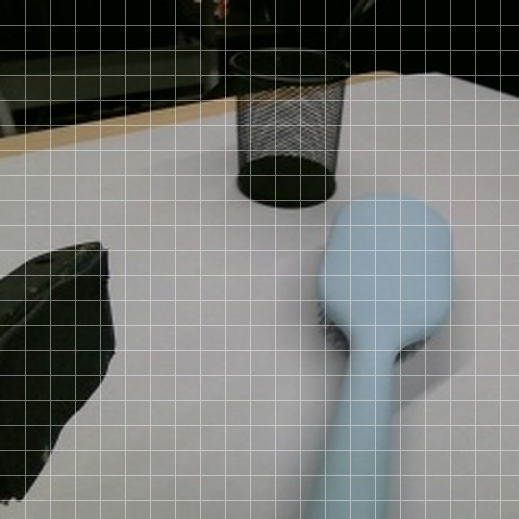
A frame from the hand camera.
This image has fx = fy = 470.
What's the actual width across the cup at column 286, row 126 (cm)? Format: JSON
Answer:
{"result_cm": 7.7}
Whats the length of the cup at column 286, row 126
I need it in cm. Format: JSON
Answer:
{"result_cm": 12.8}
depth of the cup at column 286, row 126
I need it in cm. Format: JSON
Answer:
{"result_cm": 32.7}
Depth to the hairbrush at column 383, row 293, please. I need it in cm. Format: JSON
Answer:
{"result_cm": 23.5}
